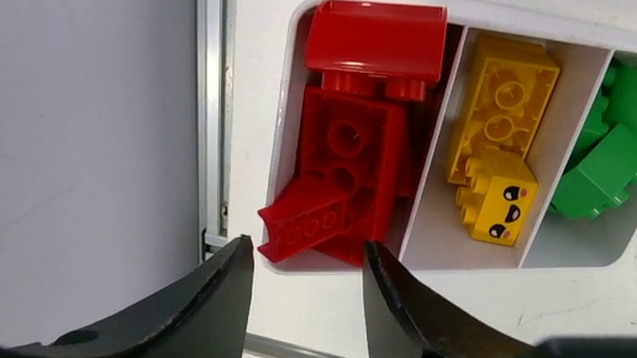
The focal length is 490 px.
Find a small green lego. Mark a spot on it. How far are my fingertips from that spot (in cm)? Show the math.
Where the fingertips would meet: at (306, 248), depth ≈ 14.9 cm
Small green lego: at (591, 188), depth ≈ 19.8 cm
Ahead = object depth − fingertip depth = 19.8 − 14.9 = 4.9 cm
Right of the fingertips ≈ 11.6 cm
Down from the fingertips ≈ -1.9 cm
Distance = √(ahead² + right² + down²) = √(4.9² + 11.6² + (-1.9)²) = 12.7 cm
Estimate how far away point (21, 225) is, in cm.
20.8
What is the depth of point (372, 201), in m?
0.171
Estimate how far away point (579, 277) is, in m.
0.297
